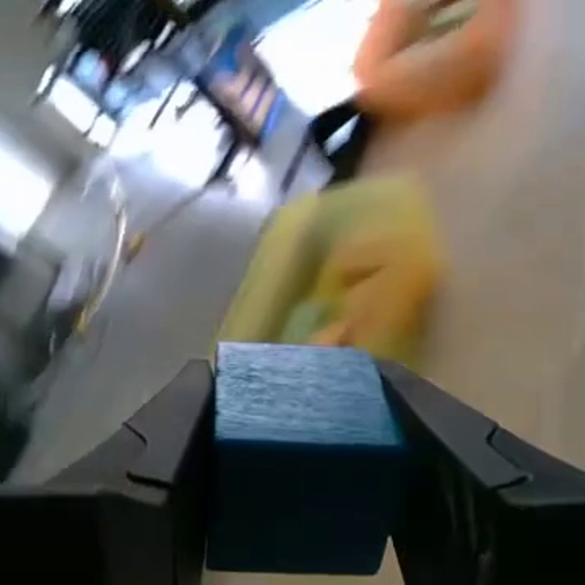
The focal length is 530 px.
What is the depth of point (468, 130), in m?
0.43
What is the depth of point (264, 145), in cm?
281.2
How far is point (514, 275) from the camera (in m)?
0.33
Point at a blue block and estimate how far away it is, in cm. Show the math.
Position in the image: (309, 441)
Edge pixels: (215, 455), (400, 465)
Span in pixels = sqrt((400 - 215)**2 + (465 - 455)**2) = 185 px
Physical span ~ 2.7 cm
Distance from the camera = focal length * physical span / span in pixels = 530 * 2.7 / 185 = 7.7 cm
